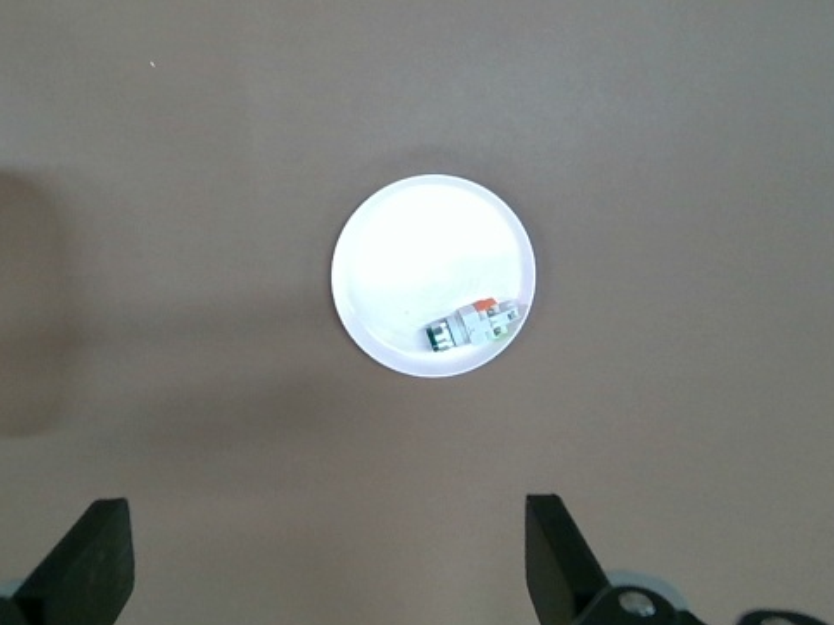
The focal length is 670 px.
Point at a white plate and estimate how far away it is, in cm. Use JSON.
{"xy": [432, 244], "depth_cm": 61.6}
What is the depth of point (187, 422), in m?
0.64
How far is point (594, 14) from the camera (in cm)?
59.6
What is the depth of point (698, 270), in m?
0.62
